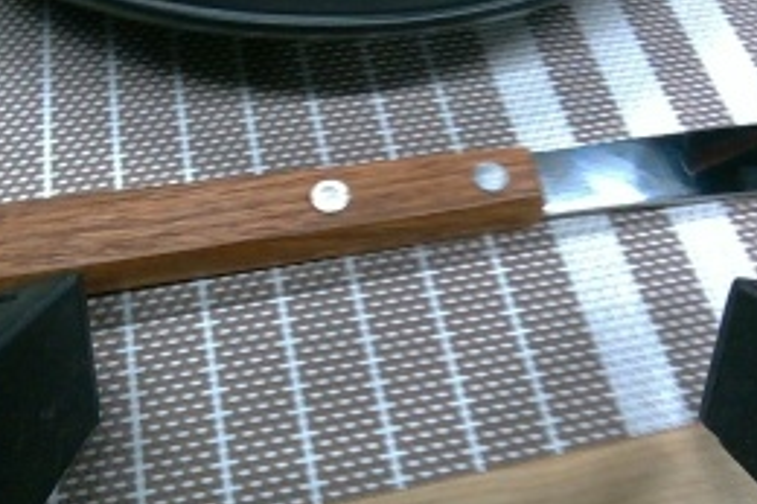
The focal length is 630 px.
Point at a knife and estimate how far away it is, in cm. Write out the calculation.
Location: (222, 225)
Edges: (441, 157), (450, 238)
Span in the image = √((450 - 441)² + (238 - 157)²) = 81 px
Real span ≈ 1.4 cm
Distance = focal length · real span / span in the image = 630 · 1.4 / 81 = 10.9 cm
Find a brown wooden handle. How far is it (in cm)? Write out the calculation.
Location: (184, 231)
Edges: (231, 178), (241, 270)
Span in the image = √((241 - 231)² + (270 - 178)²) = 93 px
Real span ≈ 1.5 cm
Distance = focal length · real span / span in the image = 630 · 1.5 / 93 = 10.2 cm
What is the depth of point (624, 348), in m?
0.106
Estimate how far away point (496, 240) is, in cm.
11.4
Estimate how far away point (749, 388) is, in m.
0.079
